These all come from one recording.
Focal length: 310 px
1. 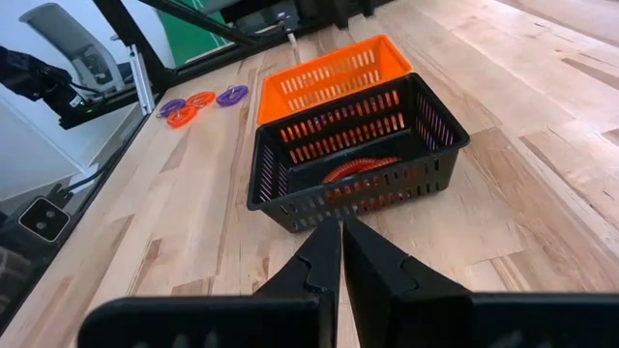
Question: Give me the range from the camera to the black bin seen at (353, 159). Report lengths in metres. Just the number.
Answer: 0.301

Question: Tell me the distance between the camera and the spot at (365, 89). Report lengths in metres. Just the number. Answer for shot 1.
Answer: 0.279

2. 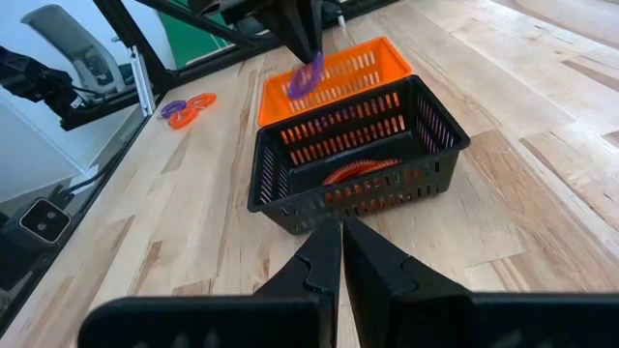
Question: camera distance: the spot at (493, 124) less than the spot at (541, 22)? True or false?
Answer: True.

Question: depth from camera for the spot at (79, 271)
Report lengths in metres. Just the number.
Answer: 0.319

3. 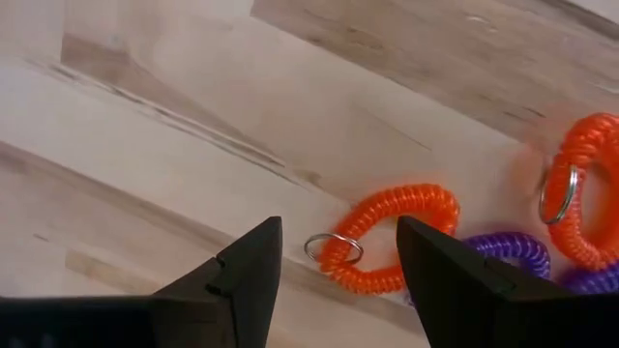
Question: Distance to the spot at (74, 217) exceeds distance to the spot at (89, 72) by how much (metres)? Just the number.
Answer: 0.027

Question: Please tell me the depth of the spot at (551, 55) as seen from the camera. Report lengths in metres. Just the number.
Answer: 0.104

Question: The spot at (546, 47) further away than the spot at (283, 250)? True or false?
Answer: False.

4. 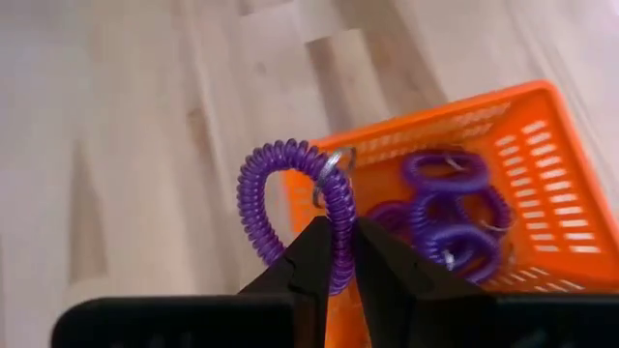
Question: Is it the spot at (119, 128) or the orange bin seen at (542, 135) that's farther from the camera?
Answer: spot at (119, 128)

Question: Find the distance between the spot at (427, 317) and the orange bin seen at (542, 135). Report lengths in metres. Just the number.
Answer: 0.173

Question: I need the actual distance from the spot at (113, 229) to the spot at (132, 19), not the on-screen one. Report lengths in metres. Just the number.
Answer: 0.178

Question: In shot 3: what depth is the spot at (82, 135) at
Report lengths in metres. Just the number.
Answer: 0.134

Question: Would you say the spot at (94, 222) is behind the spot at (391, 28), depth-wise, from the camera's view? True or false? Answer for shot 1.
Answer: False.

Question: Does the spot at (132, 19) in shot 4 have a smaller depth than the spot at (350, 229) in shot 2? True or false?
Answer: False.

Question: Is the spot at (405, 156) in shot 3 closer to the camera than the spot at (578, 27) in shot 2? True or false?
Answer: True.

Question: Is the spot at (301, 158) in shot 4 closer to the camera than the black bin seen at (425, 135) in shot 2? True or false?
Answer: True.

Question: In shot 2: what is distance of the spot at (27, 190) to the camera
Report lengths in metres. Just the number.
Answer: 2.194

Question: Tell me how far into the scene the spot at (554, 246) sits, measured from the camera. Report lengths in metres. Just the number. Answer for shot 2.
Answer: 0.182

